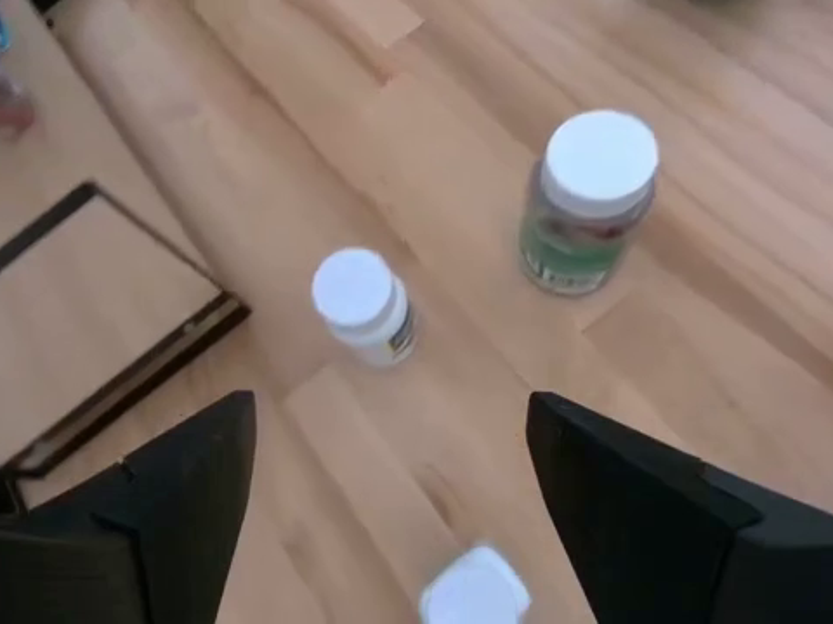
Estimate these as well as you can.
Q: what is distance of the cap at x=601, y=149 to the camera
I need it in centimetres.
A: about 26.6 centimetres
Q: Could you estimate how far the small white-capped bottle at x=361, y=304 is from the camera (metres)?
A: about 0.294 metres
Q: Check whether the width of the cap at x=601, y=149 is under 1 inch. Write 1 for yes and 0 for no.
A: 0
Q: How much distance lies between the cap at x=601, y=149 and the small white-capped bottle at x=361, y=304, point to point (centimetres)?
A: about 13.6 centimetres
